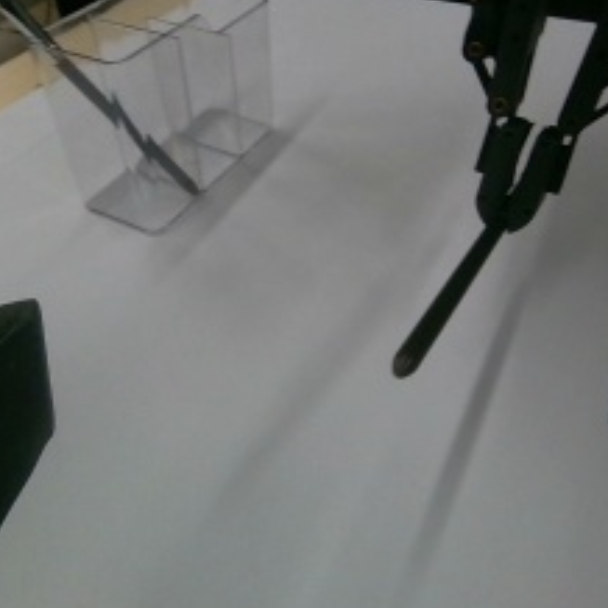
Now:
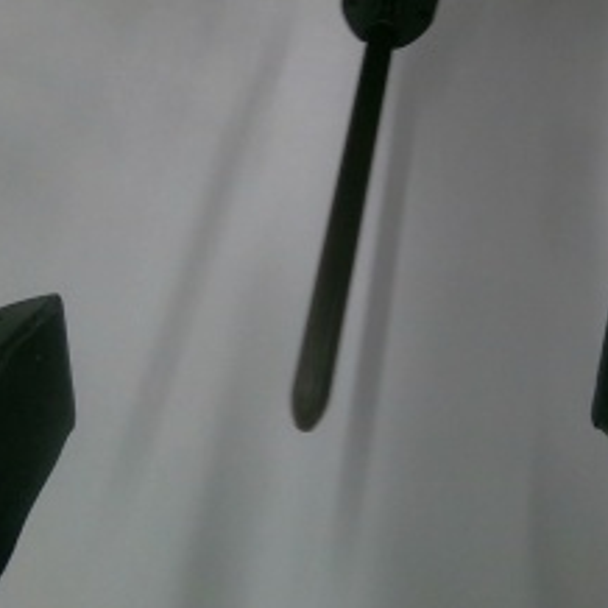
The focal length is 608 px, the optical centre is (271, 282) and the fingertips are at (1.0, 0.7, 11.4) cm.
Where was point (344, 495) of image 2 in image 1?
[425, 535]
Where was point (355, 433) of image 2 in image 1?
[443, 490]
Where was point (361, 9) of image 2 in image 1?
[488, 204]
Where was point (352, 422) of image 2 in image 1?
[444, 474]
